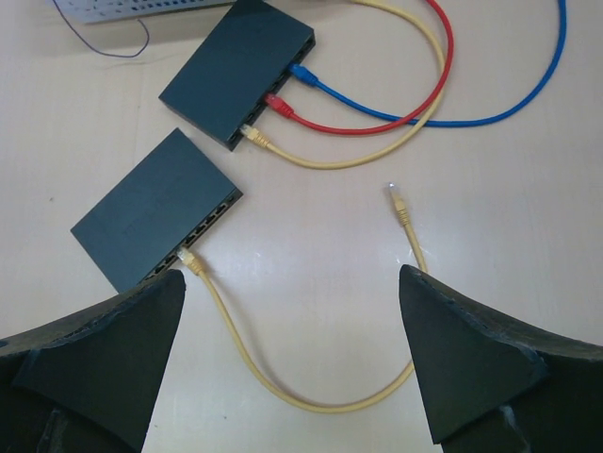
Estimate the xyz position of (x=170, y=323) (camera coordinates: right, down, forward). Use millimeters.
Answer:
(-48, 34, 135)

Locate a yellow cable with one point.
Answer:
(312, 408)

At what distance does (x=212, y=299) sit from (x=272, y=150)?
0.166 meters

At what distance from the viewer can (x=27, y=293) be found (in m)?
0.407

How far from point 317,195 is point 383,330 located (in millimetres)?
147

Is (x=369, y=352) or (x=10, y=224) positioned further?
(x=10, y=224)

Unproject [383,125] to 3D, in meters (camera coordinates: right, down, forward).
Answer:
(0.083, -0.106, 0.384)

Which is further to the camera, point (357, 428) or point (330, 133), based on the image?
point (330, 133)

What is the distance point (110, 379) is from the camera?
9.4 centimetres

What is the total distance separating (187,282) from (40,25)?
0.406m

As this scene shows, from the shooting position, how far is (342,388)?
0.343 m

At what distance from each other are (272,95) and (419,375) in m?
0.340

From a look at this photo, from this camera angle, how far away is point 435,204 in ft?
1.199

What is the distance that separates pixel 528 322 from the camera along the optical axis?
0.333 metres

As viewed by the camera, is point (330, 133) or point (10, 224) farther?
point (10, 224)

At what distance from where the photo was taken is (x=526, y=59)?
15.05 inches

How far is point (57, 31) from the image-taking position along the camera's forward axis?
0.479m

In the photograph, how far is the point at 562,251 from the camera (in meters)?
0.341
